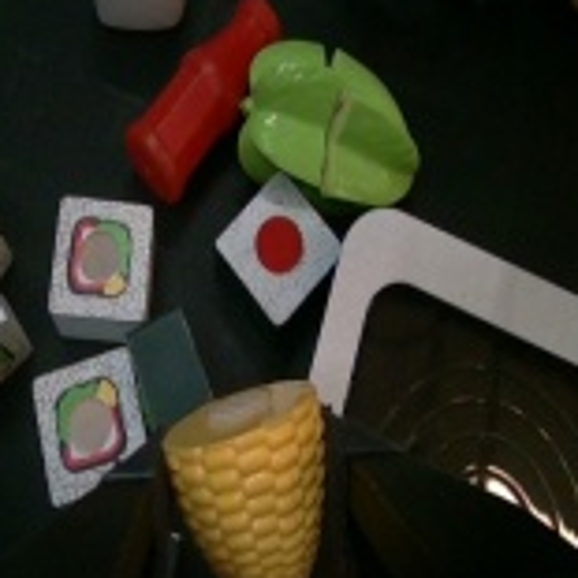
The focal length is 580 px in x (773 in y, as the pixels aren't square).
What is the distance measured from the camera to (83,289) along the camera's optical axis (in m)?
0.213

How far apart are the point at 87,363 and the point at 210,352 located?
51 millimetres

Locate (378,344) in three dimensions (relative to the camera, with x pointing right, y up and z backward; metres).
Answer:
(0.032, -0.016, -0.218)

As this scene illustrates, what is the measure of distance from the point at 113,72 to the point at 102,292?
89mm

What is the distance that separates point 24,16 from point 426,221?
0.642 feet

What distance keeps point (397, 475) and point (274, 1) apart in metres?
0.218

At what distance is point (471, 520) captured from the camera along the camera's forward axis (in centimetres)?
9.0

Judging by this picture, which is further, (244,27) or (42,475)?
(244,27)

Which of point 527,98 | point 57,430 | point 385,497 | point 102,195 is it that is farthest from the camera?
point 527,98

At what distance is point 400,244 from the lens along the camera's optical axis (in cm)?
22.6

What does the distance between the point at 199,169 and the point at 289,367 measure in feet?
0.249

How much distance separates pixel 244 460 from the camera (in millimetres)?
113

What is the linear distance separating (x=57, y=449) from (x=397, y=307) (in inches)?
5.15

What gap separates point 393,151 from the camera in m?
0.241

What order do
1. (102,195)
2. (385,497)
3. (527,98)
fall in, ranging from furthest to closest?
(527,98)
(102,195)
(385,497)

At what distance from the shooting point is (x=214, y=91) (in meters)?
0.240

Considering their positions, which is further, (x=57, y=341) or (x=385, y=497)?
(x=57, y=341)

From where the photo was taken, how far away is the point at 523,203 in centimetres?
27.4

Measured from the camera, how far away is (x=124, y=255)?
21.9 centimetres

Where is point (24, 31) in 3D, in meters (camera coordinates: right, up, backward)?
(-0.121, 0.089, -0.261)

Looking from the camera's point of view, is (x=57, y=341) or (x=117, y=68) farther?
(x=117, y=68)

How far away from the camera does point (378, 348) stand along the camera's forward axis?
0.713 ft

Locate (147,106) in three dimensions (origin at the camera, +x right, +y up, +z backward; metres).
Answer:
(-0.064, 0.061, -0.260)
